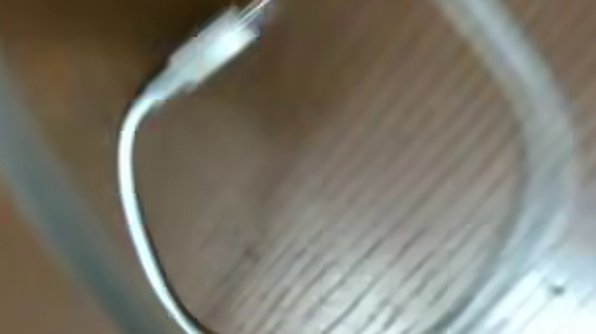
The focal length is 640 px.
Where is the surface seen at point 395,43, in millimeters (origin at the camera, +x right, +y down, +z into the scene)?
(21, -26, 136)

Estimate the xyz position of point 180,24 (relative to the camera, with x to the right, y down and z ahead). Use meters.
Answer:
(-0.025, -0.030, 0.136)

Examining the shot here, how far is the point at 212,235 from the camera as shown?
15.1cm

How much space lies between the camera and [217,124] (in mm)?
143

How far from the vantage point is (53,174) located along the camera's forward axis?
0.148 metres

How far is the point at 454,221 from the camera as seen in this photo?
14.8cm

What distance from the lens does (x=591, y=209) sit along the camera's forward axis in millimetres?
145

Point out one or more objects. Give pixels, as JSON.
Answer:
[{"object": "white cable", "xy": [532, 124]}]

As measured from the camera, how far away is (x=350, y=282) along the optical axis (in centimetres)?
15.3

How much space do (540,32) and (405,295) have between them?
6.8cm

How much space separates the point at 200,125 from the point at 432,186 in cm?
5.5

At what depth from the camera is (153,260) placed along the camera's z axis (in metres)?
0.154

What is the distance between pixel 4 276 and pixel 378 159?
96 millimetres

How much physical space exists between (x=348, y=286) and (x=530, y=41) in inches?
2.74

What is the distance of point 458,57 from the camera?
5.36 inches
